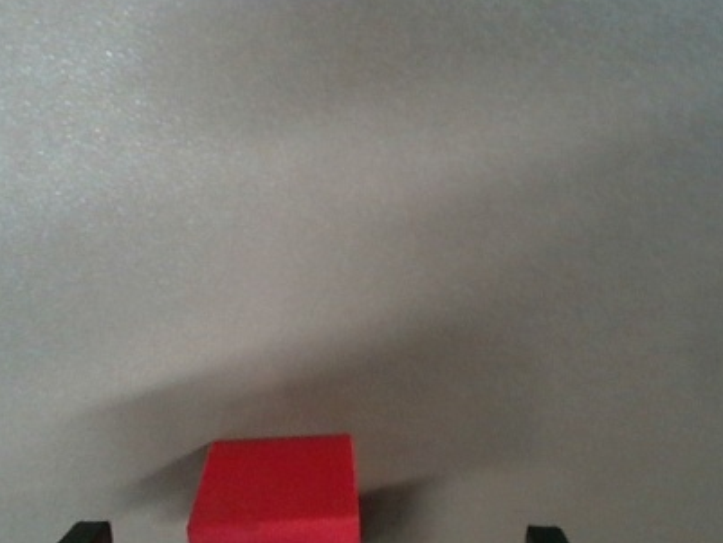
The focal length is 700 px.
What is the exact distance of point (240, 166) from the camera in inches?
5.63

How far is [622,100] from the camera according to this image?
0.143 metres

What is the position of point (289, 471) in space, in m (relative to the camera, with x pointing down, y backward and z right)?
(0.044, -0.151, -0.016)

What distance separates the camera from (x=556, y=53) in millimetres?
140

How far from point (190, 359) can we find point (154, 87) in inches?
2.27

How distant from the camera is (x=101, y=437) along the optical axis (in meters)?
0.157

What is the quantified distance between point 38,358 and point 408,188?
88mm

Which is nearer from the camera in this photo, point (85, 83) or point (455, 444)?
point (85, 83)

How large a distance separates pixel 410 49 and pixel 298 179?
0.034m

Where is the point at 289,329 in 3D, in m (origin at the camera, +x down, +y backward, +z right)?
(0.013, -0.153, -0.016)

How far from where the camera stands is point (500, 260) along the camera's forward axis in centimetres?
15.0

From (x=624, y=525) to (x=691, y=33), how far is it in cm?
11.4

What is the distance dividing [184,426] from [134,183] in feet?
0.183

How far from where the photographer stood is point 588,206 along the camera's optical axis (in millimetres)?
148

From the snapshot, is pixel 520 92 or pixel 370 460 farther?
pixel 370 460

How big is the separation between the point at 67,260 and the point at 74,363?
0.076ft

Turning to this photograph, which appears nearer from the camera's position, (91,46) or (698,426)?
(91,46)

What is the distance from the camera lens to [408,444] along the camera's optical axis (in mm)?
162

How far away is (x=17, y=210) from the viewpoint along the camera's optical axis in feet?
0.470

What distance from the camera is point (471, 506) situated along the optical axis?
0.545ft

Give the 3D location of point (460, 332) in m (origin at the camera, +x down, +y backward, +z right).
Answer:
(0.014, -0.155, 0.022)
